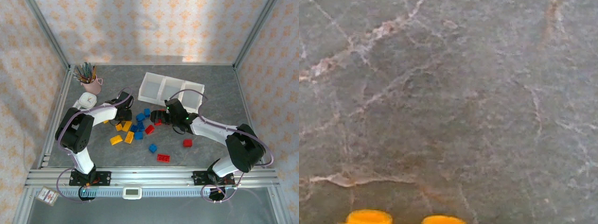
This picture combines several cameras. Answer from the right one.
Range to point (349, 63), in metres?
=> Roughly 0.091 m
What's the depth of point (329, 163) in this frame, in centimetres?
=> Roughly 9.3 cm
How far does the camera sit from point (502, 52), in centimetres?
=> Roughly 9.6 cm
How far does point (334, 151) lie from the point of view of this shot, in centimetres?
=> Roughly 9.3 cm
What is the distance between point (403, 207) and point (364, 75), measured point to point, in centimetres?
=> Roughly 3.2 cm
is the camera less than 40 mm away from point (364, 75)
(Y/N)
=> N
